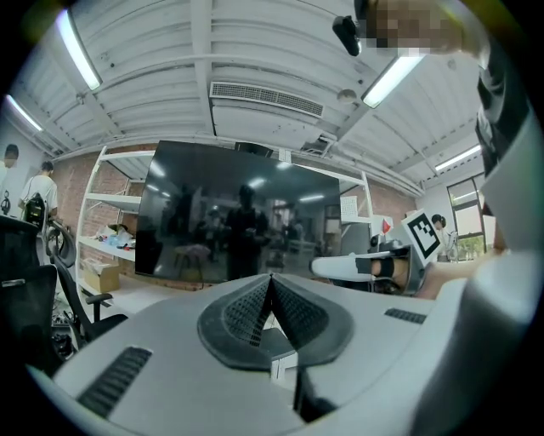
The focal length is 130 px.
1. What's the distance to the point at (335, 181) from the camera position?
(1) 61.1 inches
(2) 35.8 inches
2
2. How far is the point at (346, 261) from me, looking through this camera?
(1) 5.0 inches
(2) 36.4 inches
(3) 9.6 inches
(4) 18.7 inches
1
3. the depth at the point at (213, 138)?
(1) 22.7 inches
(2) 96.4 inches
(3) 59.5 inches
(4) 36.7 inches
3
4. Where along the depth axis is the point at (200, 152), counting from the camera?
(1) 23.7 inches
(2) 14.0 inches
1
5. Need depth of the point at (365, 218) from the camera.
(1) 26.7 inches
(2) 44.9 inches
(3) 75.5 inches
2
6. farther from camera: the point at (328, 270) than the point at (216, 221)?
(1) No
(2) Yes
1
